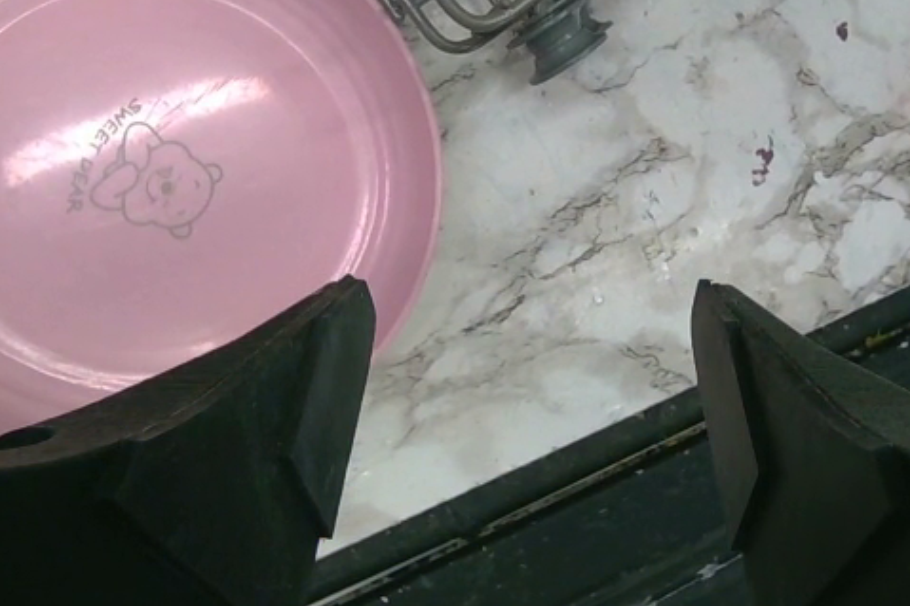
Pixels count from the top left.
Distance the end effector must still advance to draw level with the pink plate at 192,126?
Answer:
Looks like 11.6 cm.
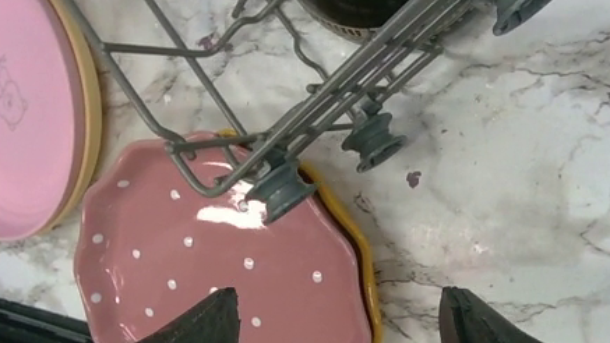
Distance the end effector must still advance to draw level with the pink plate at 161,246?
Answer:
Looks like 12.9 cm.
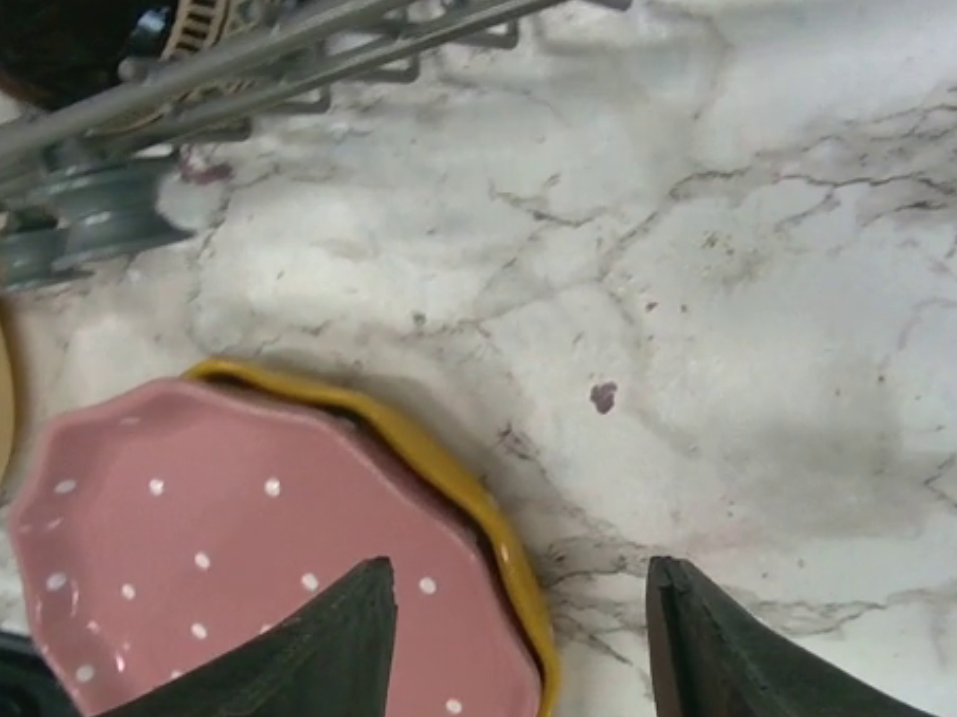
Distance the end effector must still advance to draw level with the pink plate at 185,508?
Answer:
Looks like 8.8 cm.
